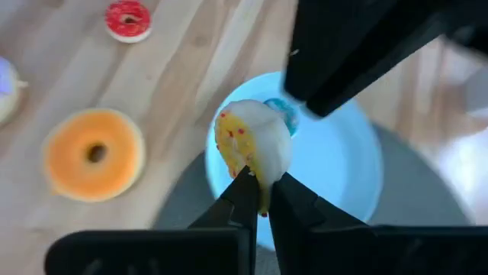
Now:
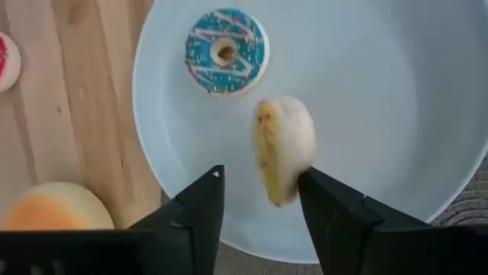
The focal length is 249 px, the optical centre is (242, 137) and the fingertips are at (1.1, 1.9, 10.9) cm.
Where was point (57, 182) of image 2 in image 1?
[125, 114]
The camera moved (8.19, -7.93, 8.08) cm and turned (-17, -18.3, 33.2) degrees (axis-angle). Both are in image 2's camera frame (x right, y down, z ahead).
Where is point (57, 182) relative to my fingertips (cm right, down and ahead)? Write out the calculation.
Same point in image 1: (125, 114)
Lens distortion: small
With the camera's turn undone = (125, 114) rotated by (17, 18.3, -33.2) degrees = (192, 89)
Disparity in x = 192 - 57 = 135 px
Pixels from centre = 192 - 242 = -50 px
Depth = (focal length * move right - pixels from centre * move ahead) / disparity = (249 * 8.19 - (-50) * 8.08) / 135 = (2039.31 - (-404)) / 135 = 2443.31 / 135 = 18.1 cm
Right of the camera ≈ -13.7 cm
Down from the camera ≈ 3.3 cm
From the fingertips = (right, down, depth) - fingertips = (-13.7, 3.3, 18.1) - (1.1, 1.9, 10.9) = (-14.8, 1.4, 7.2) cm
Between the fingers? no
